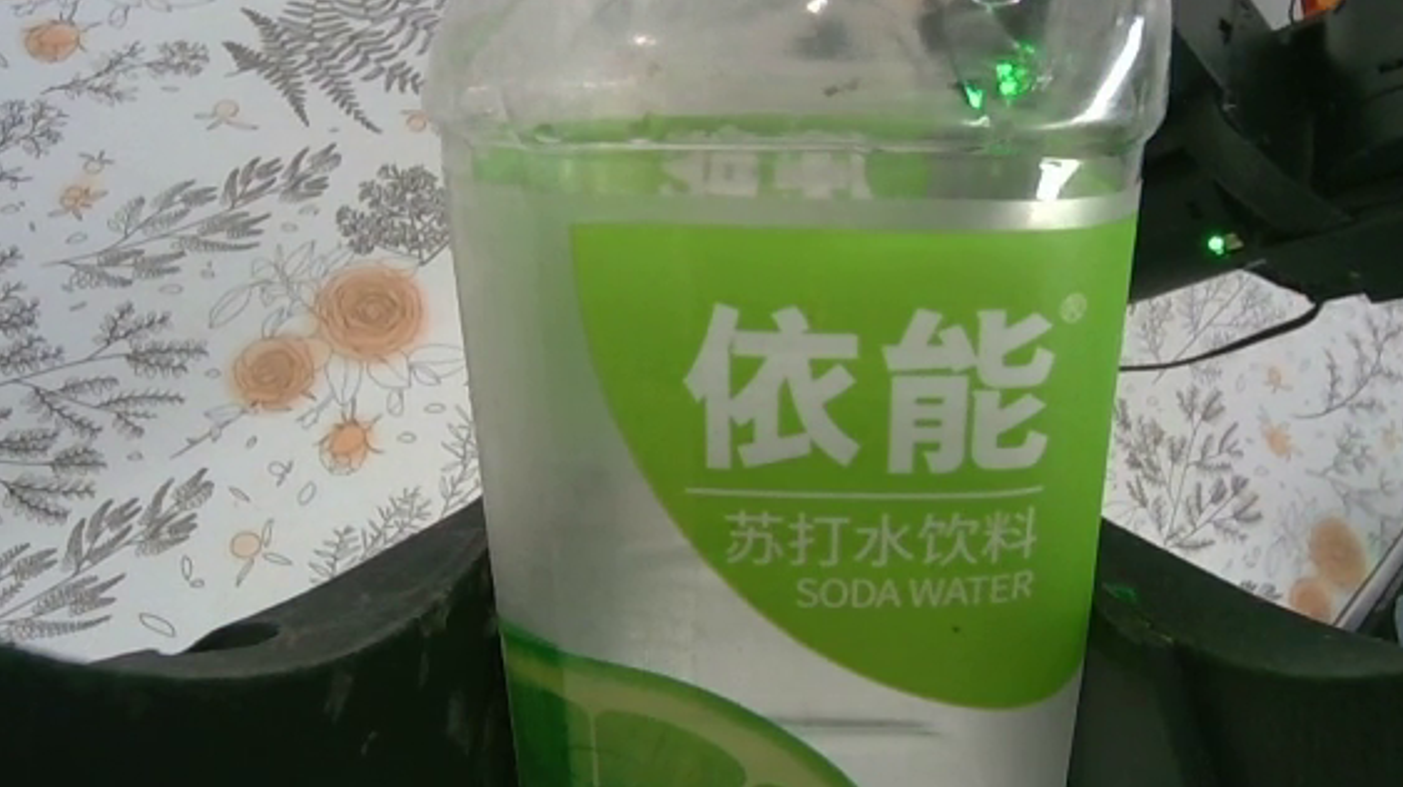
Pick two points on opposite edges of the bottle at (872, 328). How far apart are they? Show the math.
True size ≈ 5.2 cm
Edges: (464, 328), (1120, 328)
Apparent size = 1120 - 464 = 656 px
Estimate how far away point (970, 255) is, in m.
0.068
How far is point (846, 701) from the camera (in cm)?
7.6
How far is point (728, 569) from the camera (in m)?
0.073
